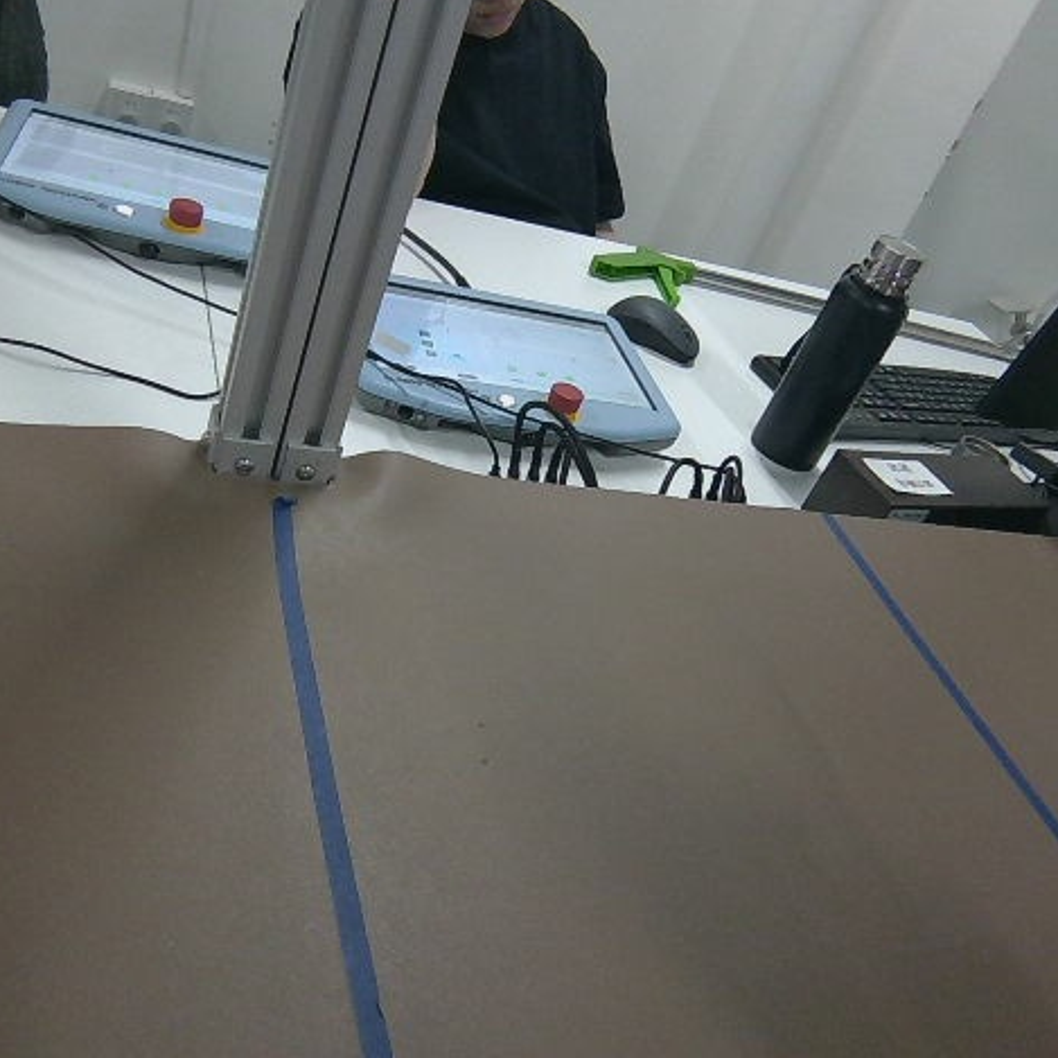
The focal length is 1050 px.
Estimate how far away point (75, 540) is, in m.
0.483
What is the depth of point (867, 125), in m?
2.279
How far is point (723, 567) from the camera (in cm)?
65.5
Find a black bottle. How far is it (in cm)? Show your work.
Pixel: (829, 364)
Endpoints: (771, 459), (905, 243)
Span in the image = √((905 - 771)² + (459 - 243)²) = 254 px
Physical span ≈ 23.1 cm
Distance from the camera = focal length × physical span / span in the image = 1050 × 23.1 / 254 = 95.5 cm
